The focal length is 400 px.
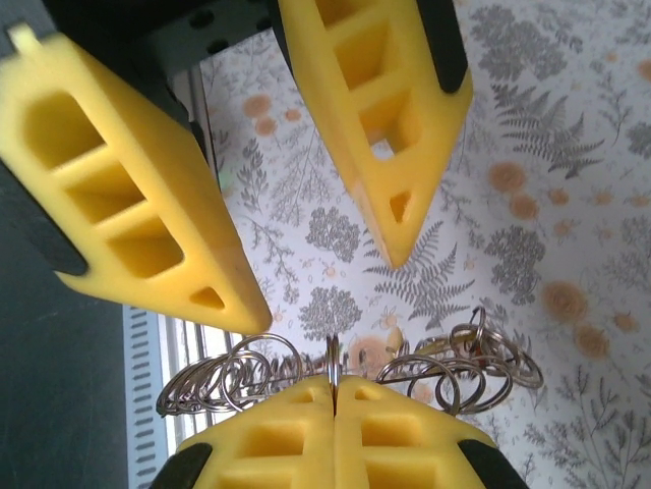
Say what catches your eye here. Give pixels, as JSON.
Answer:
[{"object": "keyring", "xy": [259, 361]}]

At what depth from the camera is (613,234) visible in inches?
15.74

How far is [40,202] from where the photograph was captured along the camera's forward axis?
0.216 feet

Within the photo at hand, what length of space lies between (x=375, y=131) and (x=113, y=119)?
0.051 m

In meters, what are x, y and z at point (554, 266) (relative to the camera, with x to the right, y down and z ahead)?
(0.227, 0.022, 0.395)

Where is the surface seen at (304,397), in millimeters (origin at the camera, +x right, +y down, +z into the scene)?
(-5, 31, 81)

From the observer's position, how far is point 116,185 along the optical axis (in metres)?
0.074

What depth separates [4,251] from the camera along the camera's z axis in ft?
1.614

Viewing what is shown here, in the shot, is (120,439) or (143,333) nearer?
(120,439)

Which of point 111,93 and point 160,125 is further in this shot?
point 160,125

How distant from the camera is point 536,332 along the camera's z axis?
0.372 m

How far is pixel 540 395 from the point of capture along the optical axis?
13.77 inches

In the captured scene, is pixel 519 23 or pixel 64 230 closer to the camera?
pixel 64 230

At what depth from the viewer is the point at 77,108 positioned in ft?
0.214

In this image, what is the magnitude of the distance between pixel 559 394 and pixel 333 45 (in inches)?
15.16

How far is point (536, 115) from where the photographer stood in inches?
18.58

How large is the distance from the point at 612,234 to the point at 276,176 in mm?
370

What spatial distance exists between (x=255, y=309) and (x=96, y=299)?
445mm
